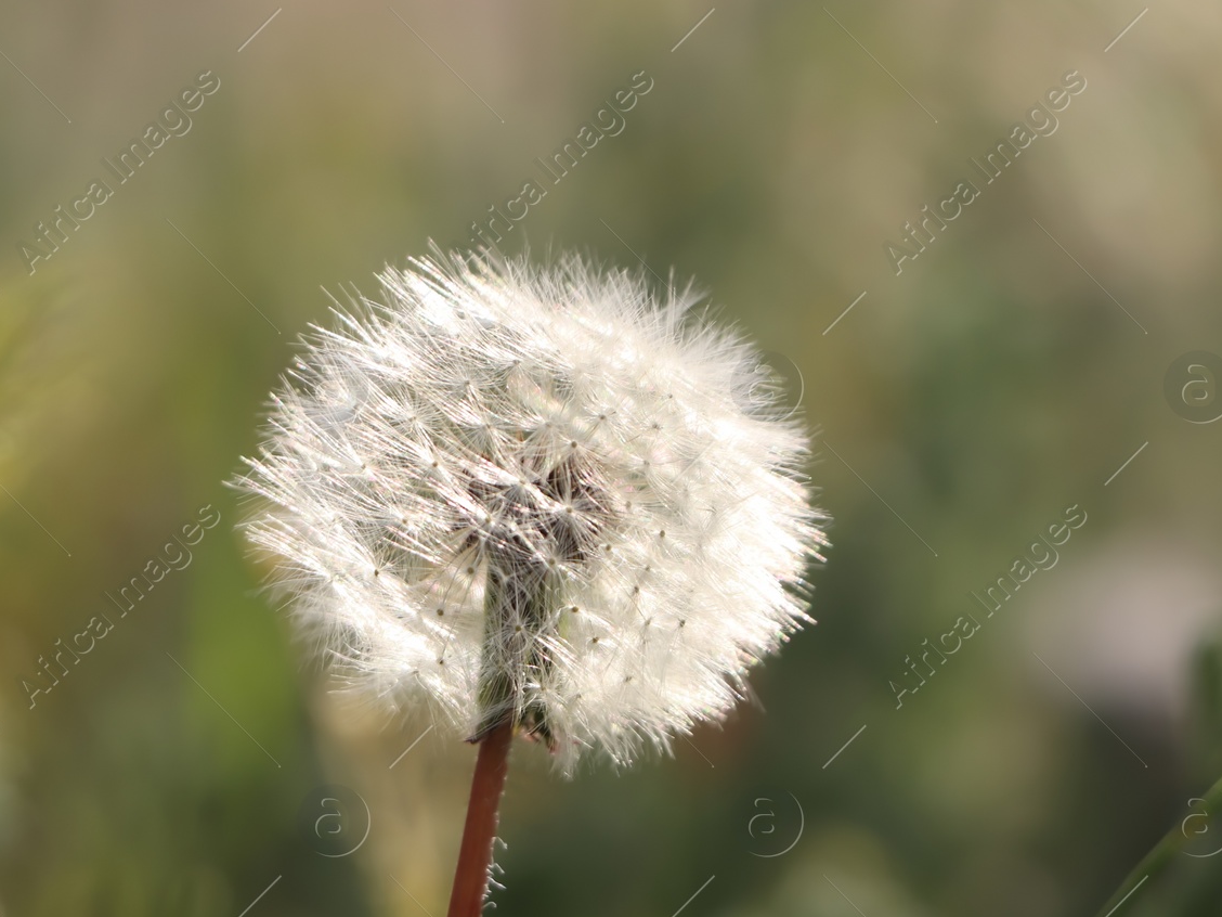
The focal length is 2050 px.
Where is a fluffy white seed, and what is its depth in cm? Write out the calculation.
Pixel: (535, 500)
Edge pixels: (270, 416), (801, 583)
Span in the image = √((801 - 270)² + (583 - 416)²) = 557 px
Actual span ≈ 3.9 cm
Distance = focal length · actual span / span in the image = 2050 · 3.9 / 557 = 14.4 cm
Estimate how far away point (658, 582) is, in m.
0.142
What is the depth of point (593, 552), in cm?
13.9
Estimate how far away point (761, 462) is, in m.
0.146
